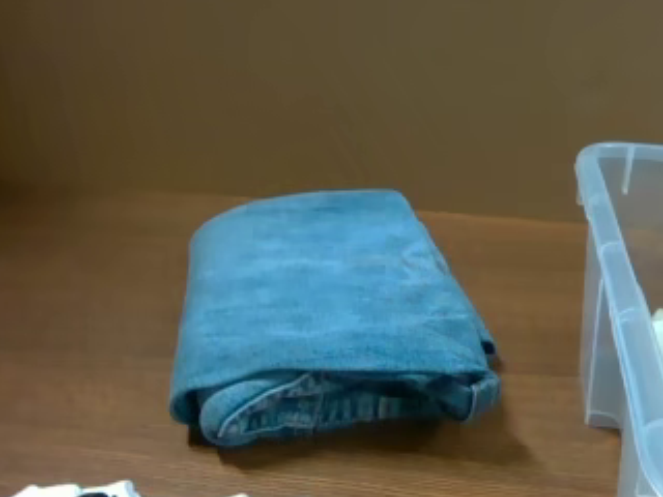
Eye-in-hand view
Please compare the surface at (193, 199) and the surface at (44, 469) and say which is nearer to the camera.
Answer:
surface at (44, 469)
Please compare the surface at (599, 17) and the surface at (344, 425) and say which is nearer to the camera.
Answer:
surface at (344, 425)
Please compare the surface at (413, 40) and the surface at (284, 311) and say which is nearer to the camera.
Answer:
surface at (284, 311)
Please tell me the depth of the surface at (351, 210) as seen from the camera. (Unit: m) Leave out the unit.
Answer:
0.502
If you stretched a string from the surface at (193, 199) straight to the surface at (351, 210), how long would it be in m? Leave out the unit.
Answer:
0.211
